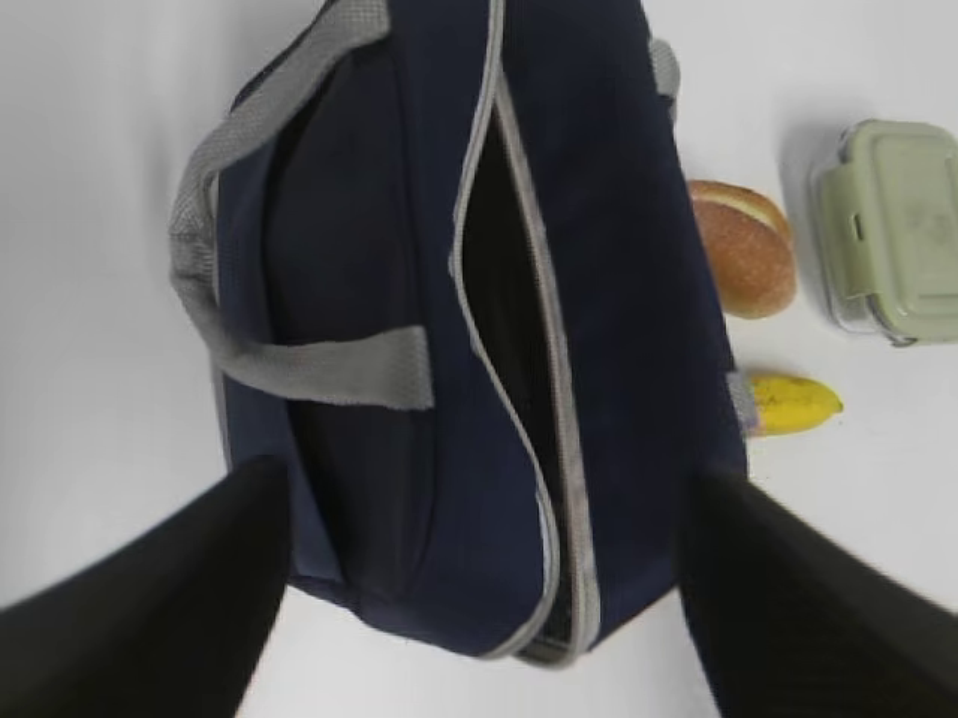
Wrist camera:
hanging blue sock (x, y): No hanging blue sock in view
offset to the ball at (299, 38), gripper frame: Not in the image
fingers to the dark slit at (502, 286) forward along the approach axis: 6 cm
